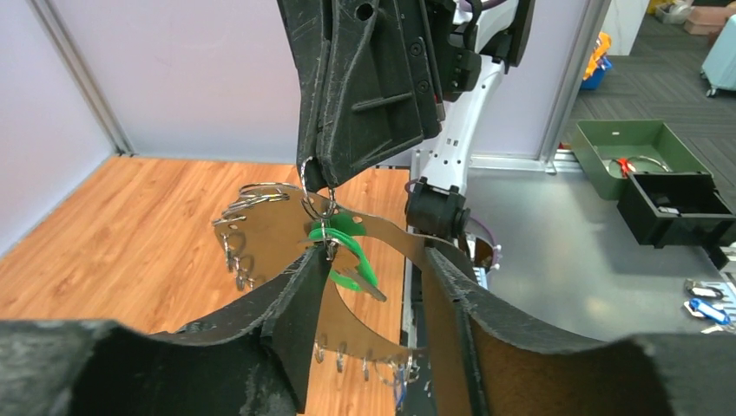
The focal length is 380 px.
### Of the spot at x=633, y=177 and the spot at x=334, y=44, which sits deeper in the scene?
The spot at x=633, y=177.

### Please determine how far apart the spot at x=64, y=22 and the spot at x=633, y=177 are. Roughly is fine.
113 centimeters.

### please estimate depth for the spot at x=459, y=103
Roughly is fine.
52 centimeters.

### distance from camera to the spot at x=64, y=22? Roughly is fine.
74 centimeters.

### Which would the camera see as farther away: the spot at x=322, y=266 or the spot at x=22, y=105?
The spot at x=22, y=105.

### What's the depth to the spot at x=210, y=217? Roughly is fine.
72 centimeters.

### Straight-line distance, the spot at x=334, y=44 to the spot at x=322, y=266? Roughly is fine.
9 centimeters.

